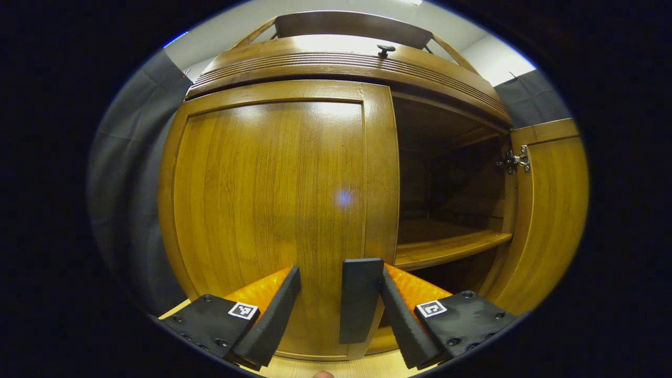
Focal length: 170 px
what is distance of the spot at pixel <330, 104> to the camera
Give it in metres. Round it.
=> 0.15 m.
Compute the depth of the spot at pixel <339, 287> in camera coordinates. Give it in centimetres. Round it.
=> 14 cm.
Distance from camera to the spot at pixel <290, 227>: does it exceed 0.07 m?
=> Yes.
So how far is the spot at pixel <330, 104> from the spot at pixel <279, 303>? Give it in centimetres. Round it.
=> 20 cm.
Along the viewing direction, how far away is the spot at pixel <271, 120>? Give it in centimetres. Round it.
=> 14 cm.
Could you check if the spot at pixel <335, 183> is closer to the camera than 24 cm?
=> Yes.
